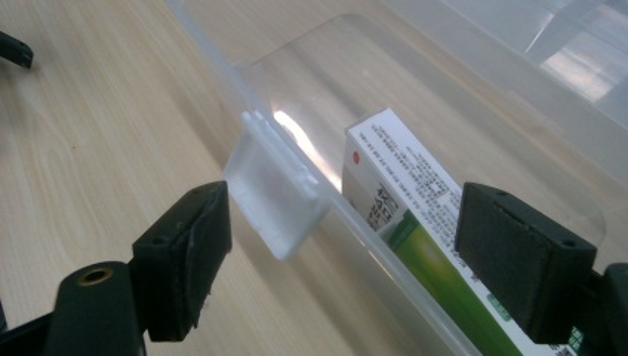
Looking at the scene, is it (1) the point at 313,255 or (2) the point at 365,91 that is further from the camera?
(2) the point at 365,91

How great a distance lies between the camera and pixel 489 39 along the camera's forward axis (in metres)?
0.322

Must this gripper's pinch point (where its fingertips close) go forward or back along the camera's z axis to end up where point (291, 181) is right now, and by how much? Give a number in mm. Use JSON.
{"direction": "forward", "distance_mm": 50}

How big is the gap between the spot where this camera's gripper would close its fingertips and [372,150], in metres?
0.058

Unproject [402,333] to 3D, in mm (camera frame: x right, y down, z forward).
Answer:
(59, 104, 214)

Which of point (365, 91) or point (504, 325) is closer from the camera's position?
point (504, 325)

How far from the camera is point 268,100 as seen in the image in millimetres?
300

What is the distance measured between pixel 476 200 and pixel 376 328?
6.19 inches

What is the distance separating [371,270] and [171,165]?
0.184 m

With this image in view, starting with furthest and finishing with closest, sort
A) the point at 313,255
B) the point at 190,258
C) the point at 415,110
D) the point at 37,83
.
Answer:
1. the point at 37,83
2. the point at 415,110
3. the point at 313,255
4. the point at 190,258

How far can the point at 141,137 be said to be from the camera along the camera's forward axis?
11.27 inches

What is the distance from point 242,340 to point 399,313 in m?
0.107

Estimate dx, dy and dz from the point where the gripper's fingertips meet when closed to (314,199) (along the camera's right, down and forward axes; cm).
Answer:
(-0.8, 0.4, 4.0)

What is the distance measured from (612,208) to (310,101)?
257 mm

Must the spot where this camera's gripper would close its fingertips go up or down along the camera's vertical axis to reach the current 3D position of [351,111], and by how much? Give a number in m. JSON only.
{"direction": "up", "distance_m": 0.066}

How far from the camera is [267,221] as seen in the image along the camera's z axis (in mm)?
191

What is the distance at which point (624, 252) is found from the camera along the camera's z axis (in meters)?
0.231

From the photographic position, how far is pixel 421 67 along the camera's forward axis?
0.310 meters

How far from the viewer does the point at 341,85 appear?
30.4cm

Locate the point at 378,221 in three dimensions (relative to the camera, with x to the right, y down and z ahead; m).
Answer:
(0.040, 0.027, 0.197)

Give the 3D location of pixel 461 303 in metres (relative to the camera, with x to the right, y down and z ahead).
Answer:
(0.066, 0.056, 0.143)

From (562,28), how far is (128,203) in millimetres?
443

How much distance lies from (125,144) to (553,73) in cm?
39.9

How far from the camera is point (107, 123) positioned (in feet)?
0.964

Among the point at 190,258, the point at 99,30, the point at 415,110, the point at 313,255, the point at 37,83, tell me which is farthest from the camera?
the point at 99,30

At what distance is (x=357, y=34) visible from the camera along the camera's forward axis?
33.0 cm
